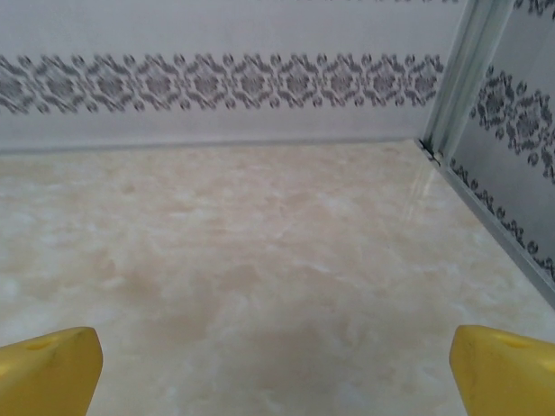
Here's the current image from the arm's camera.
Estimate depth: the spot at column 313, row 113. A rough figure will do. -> Its depth is about 50 centimetres.
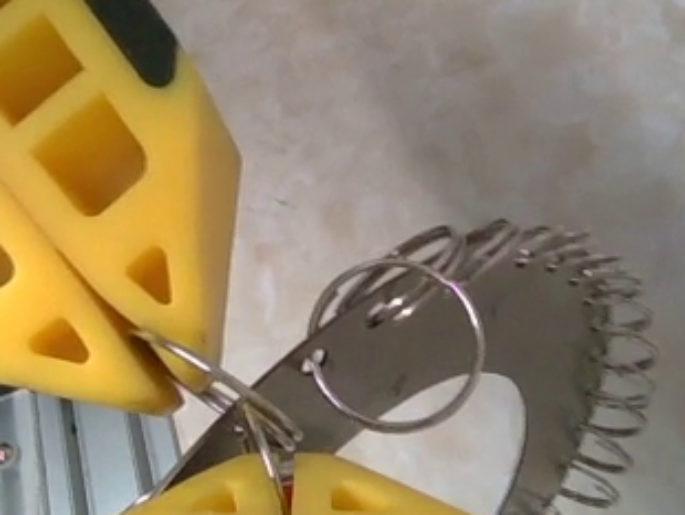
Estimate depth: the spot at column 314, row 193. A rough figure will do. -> Its depth is about 42 centimetres.
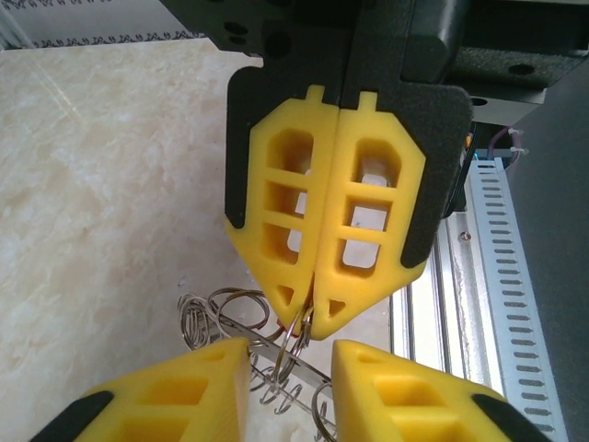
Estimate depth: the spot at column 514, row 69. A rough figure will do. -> Its depth is about 9 centimetres.
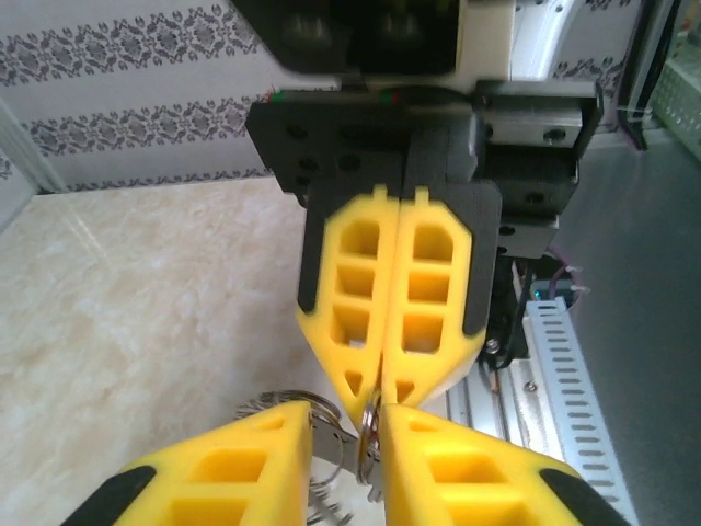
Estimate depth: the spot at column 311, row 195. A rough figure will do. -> Its depth is about 12 centimetres.
